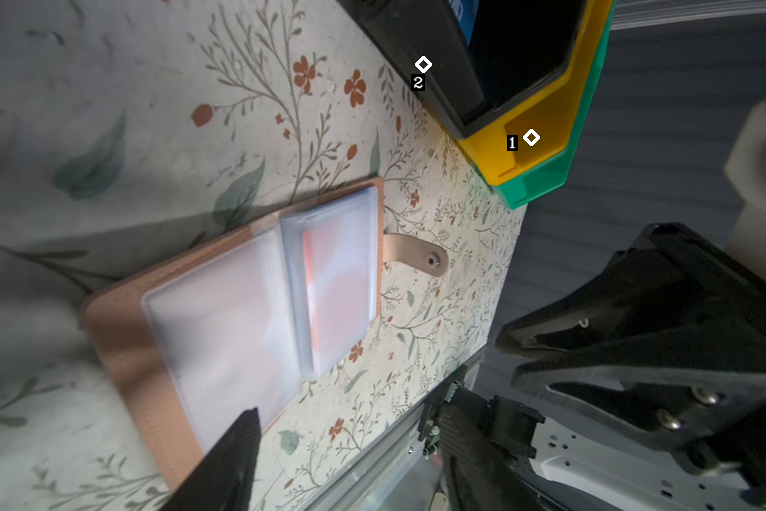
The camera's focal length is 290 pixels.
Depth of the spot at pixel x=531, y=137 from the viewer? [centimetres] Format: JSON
{"value_cm": 27.7}
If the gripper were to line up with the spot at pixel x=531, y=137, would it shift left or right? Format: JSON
{"value": "right"}
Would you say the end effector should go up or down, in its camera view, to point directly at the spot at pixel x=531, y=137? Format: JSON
{"value": "up"}
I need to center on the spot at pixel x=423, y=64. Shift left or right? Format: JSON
{"value": "right"}
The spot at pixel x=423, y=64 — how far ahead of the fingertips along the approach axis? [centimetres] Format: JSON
{"value_cm": 9.8}
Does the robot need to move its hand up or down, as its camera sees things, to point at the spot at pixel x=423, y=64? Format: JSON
{"value": "up"}
